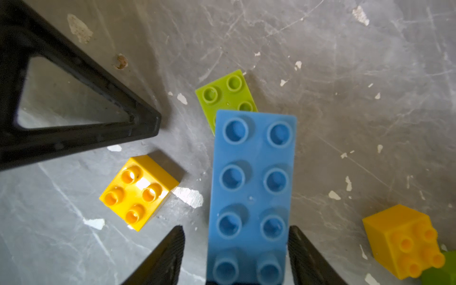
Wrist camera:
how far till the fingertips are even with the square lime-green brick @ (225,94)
approx. 0.04 metres
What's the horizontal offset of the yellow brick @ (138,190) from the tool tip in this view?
left 0.06 metres
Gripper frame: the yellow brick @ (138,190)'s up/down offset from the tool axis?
up 0.02 metres
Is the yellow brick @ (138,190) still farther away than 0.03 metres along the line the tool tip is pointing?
nope
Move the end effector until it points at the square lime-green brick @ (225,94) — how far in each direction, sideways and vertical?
left 0.01 metres / up 0.07 metres
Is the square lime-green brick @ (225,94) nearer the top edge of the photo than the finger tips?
yep
